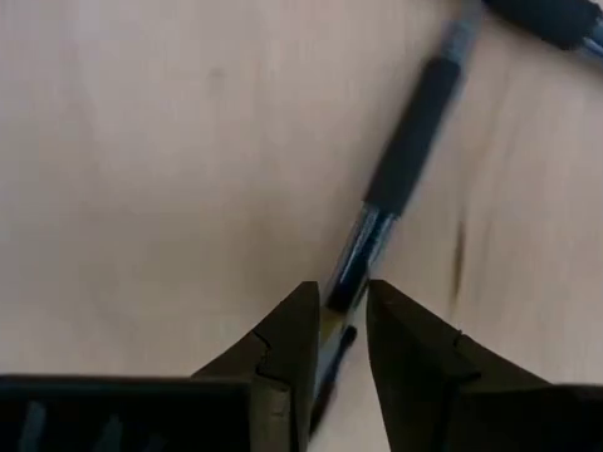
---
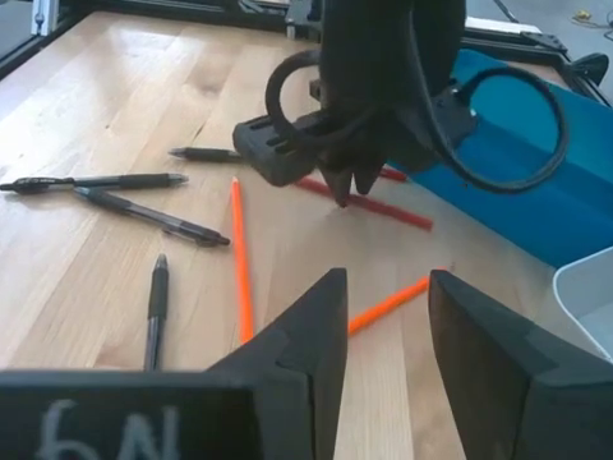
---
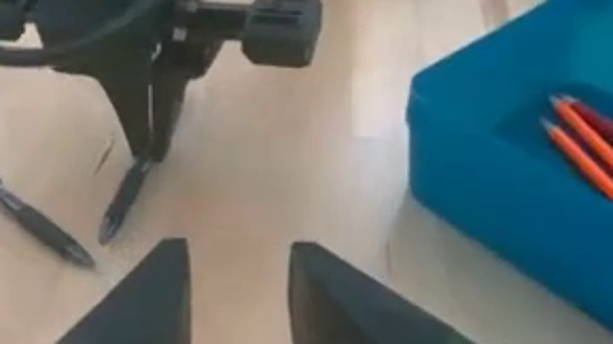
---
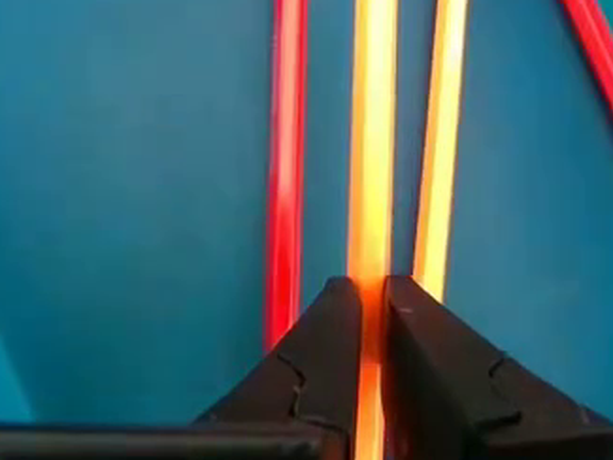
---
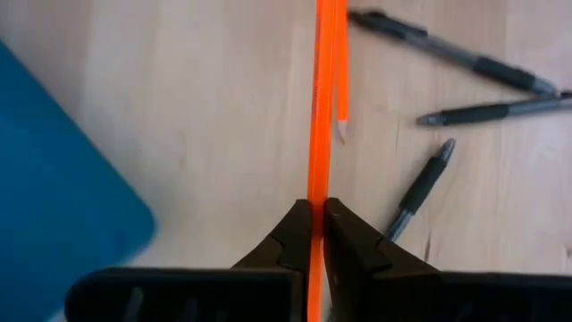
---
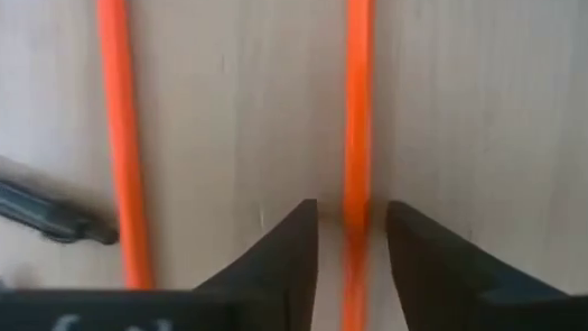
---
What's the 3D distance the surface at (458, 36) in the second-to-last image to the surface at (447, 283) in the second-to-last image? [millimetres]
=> Around 208 millimeters, point to point.
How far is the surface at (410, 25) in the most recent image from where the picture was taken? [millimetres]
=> The surface at (410, 25) in the most recent image sits about 97 millimeters away.
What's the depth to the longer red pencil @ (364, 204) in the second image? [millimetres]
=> I'd estimate 369 millimeters.
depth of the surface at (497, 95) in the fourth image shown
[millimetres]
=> About 149 millimeters from the camera.
